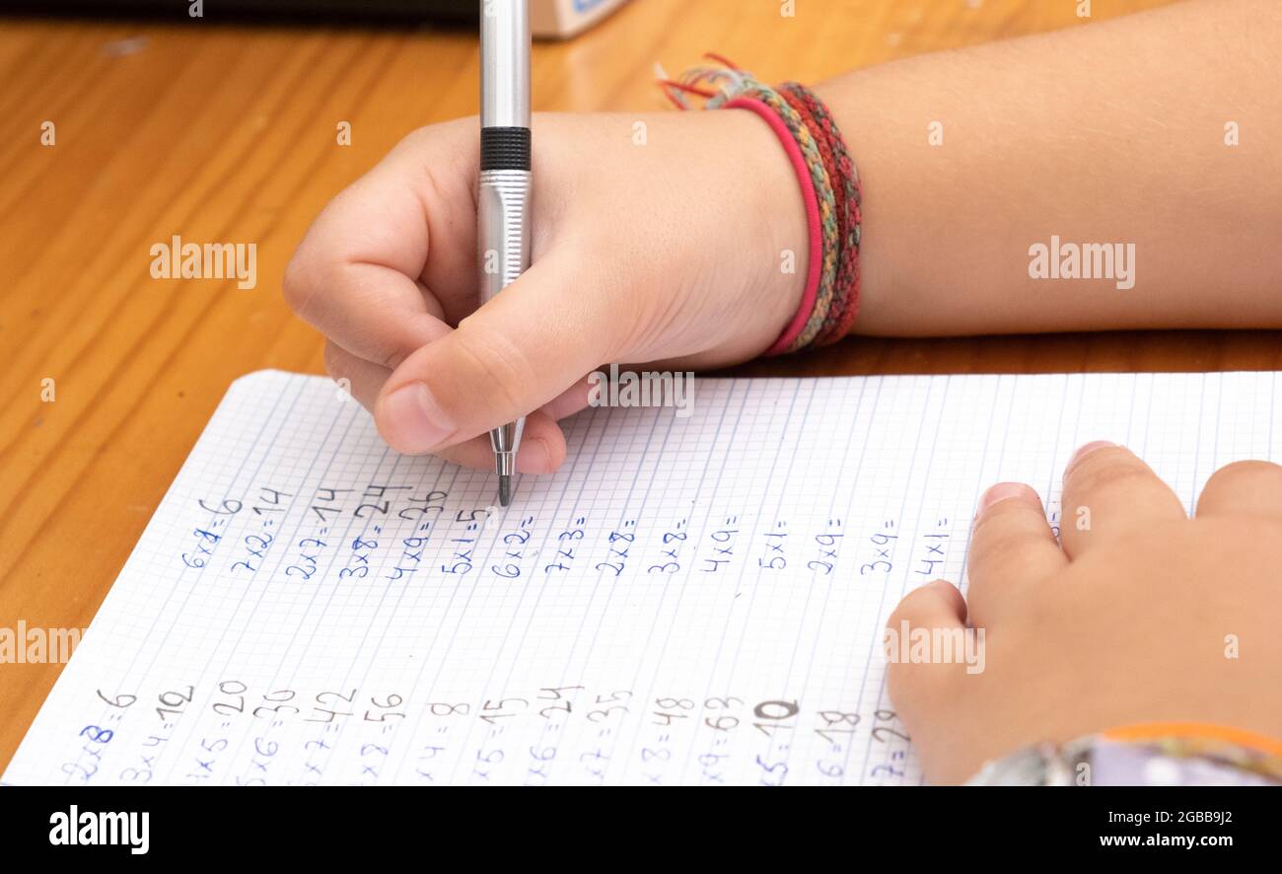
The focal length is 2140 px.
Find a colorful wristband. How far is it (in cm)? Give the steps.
Location: (816, 186)
Edge pixels: (716, 55), (849, 329)
Apparent size = √((849 − 716)² + (329 − 55)²) = 305 px
Actual size ≈ 5.5 cm
Distance from the camera = focal length × actual size ÷ apparent size = 2140 × 5.5 ÷ 305 = 38.6 cm
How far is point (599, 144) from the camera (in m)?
0.375
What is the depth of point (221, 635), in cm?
34.1
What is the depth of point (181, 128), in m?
0.464
